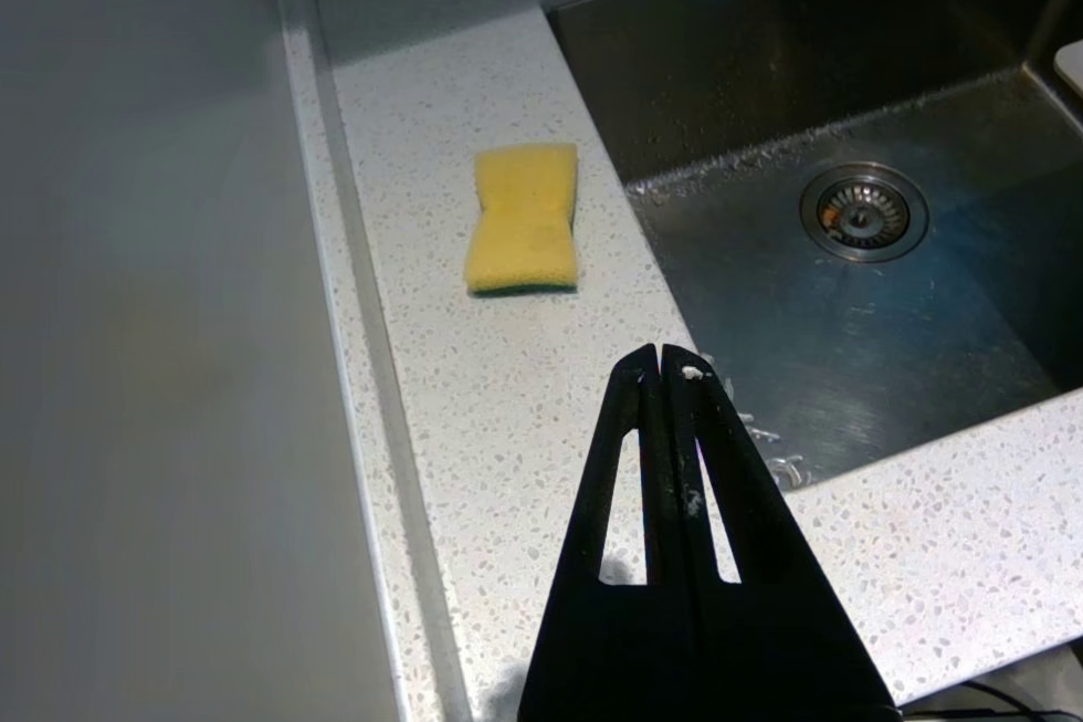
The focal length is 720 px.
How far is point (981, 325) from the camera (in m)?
0.58
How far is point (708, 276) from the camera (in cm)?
60.7
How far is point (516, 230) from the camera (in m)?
0.40
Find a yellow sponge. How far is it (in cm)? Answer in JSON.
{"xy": [526, 174], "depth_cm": 42.1}
